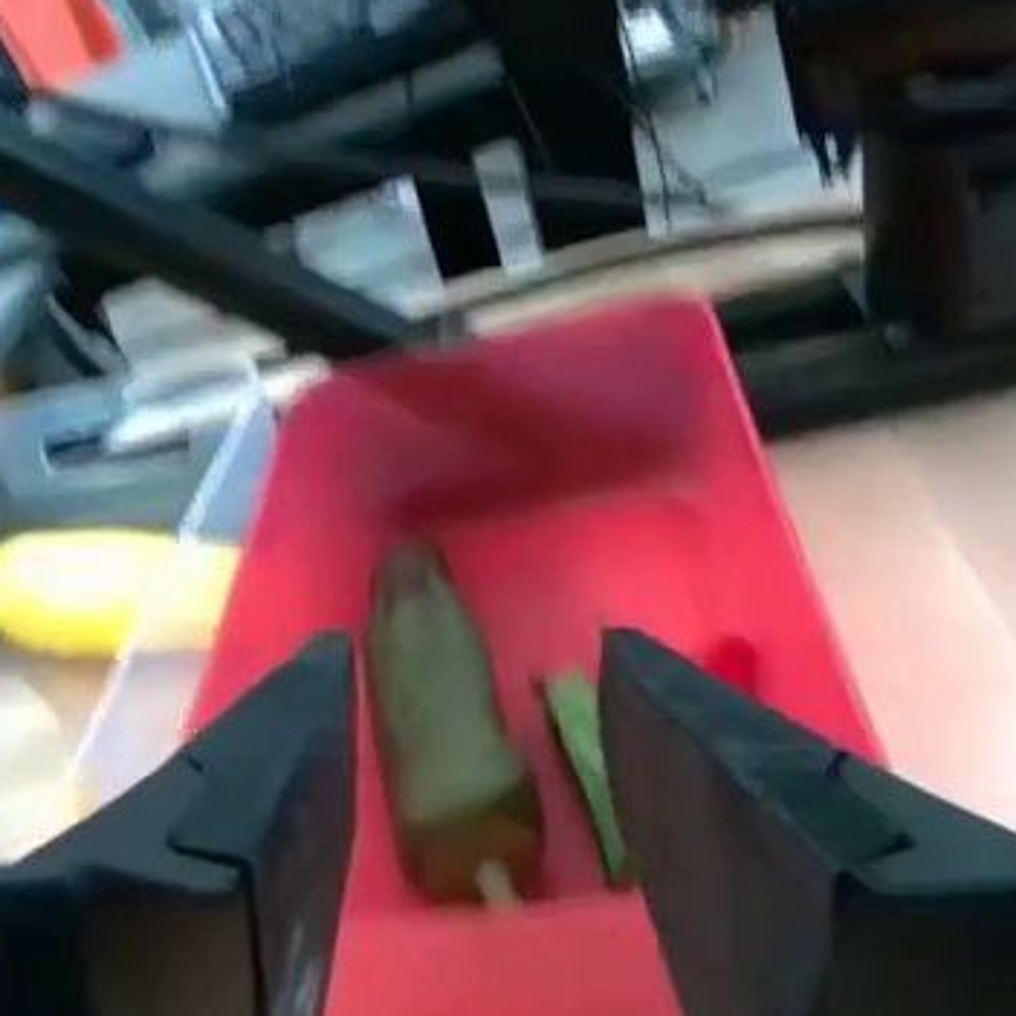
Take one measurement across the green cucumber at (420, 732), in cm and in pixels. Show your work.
Actual size ~ 2.9 cm
Edges: (378, 742), (500, 715)
Apparent size = sqrt((500 - 378)**2 + (742 - 715)**2) = 125 px
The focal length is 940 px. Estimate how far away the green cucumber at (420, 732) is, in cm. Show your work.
Distance = focal length * actual size / apparent size = 940 * 2.9 / 125 = 21.8 cm
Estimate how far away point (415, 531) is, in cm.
31.7
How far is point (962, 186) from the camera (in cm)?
25.8
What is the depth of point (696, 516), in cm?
28.7
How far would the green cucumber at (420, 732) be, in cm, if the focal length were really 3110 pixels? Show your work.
Distance = focal length * actual size / apparent size = 3110 * 2.9 / 125 = 72.2 cm
